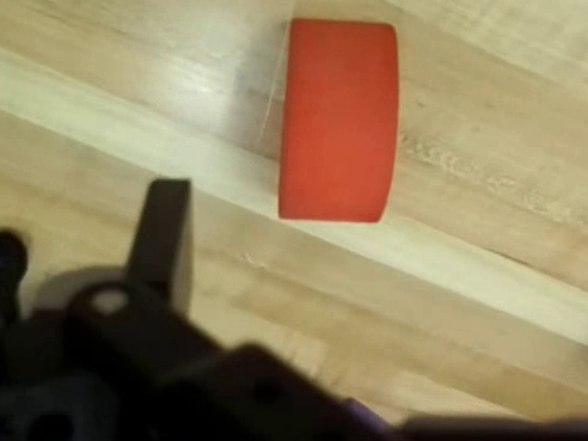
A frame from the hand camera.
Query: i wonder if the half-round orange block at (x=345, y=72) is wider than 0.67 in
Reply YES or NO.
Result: YES
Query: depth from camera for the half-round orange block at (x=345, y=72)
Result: The depth is 11.2 in.
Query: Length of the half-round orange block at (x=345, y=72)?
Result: Somewhere around 2.6 in.
